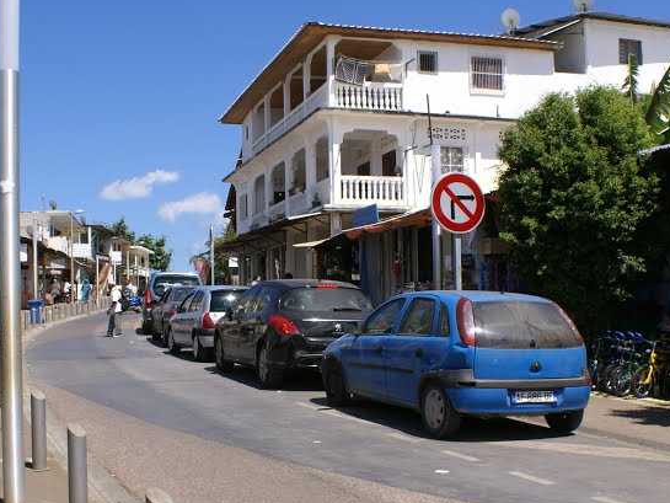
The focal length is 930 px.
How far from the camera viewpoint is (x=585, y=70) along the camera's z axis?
32991mm

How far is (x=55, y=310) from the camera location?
44.7 meters

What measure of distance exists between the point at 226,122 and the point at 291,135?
1361cm

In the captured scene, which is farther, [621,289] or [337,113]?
[337,113]

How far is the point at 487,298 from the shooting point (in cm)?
1029

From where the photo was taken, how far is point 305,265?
35.1 m

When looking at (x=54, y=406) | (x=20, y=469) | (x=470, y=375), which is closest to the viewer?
(x=20, y=469)

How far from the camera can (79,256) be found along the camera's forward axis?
7558 cm

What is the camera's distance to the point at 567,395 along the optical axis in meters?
10.1

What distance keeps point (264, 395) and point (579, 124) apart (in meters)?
6.33

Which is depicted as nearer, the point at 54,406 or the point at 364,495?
the point at 364,495

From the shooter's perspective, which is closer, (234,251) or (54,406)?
(54,406)

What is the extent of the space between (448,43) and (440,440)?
74.3 ft

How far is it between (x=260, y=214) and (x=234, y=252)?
7.42 meters

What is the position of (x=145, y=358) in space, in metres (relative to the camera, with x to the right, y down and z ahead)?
(-4.37, 2.47, 21.33)

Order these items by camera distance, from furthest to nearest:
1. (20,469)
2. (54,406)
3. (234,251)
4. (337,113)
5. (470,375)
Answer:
(234,251) → (337,113) → (54,406) → (470,375) → (20,469)

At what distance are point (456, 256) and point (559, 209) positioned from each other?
2389 mm

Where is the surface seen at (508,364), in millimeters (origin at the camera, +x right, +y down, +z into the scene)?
(1815, 1189, 9811)

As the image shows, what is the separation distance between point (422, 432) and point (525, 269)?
496 cm

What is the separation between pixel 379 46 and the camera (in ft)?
102

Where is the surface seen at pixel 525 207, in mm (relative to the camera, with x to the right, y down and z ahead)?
(2941, -677, 14602)

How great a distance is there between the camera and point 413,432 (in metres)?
10.7

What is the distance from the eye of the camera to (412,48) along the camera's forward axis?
30566 millimetres
